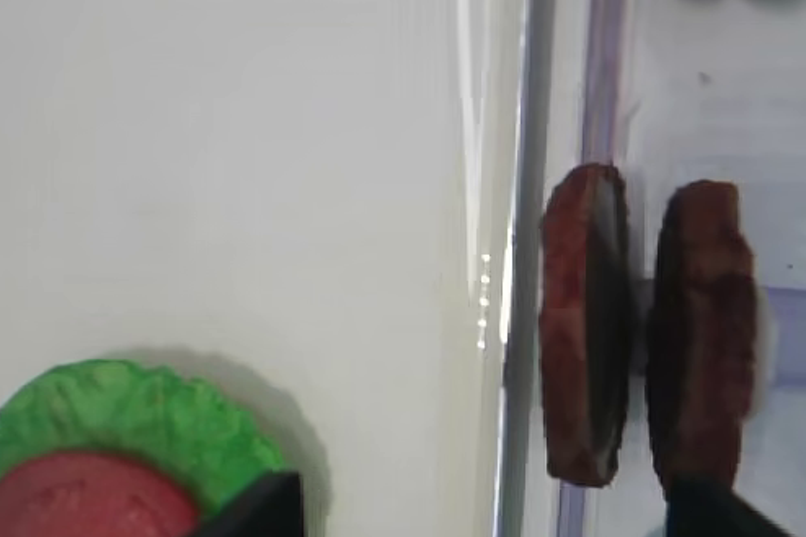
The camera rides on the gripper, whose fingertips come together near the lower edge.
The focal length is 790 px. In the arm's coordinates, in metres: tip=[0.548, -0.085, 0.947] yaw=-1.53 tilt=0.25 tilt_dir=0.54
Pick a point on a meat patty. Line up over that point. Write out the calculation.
Meat patty: at (588, 299)
Going straight down, the gripper lands at: (536, 355)
Error right in the image ~ 0.017 m
Error up in the image ~ 0.027 m
Image right, in the arm's axes = (cos(yaw), sin(yaw)) = (cos(-1.53), sin(-1.53)) = (0.041, -0.999)
Image up, in the arm's axes = (-sin(yaw), cos(yaw)) = (0.999, 0.041)
Move = error right * image right + error up * image up = 0.017 * (0.041, -0.999) + 0.027 * (0.999, 0.041) = (0.028, -0.016) m
Goal = tip + move = (0.548, -0.085) + (0.028, -0.016) = (0.576, -0.101) m
Length of the move = sqrt(0.028**2 + (-0.016)**2) = 0.032 m
Lined up before moving (within 0.02 m)? 0.032 >= 0.02, so no
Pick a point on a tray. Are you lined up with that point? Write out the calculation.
Tray: at (185, 198)
Going straight down, the gripper lands at: (536, 355)
Error right in the image ~ -0.126 m
Error up in the image ~ 0.054 m
Image right, in the arm's axes = (cos(yaw), sin(yaw)) = (cos(-1.53), sin(-1.53)) = (0.041, -0.999)
Image up, in the arm's axes = (-sin(yaw), cos(yaw)) = (0.999, 0.041)
Move = error right * image right + error up * image up = -0.126 * (0.041, -0.999) + 0.054 * (0.999, 0.041) = (0.049, 0.128) m
Goal = tip + move = (0.548, -0.085) + (0.049, 0.128) = (0.597, 0.043) m
Length of the move = sqrt(0.049**2 + 0.128**2) = 0.137 m
Lined up (within 0.02 m)? 0.137 >= 0.02, so no
